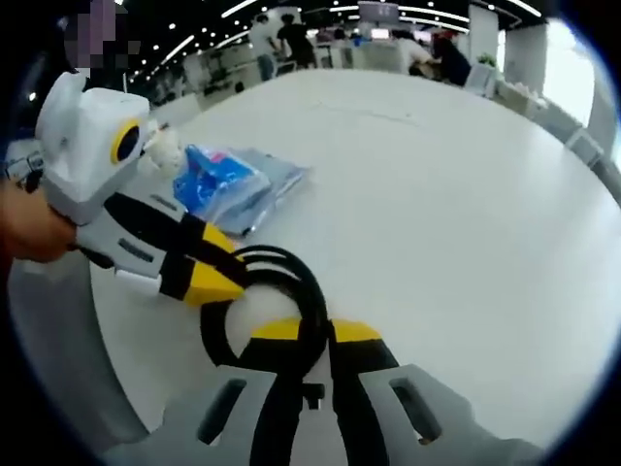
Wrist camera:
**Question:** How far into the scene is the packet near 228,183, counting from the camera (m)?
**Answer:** 0.186 m

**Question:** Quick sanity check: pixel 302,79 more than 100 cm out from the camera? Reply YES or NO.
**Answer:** NO

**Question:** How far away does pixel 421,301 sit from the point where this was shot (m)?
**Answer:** 0.131 m

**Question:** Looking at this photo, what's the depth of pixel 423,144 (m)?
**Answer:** 0.260 m

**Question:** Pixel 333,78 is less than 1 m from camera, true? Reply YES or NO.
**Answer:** YES

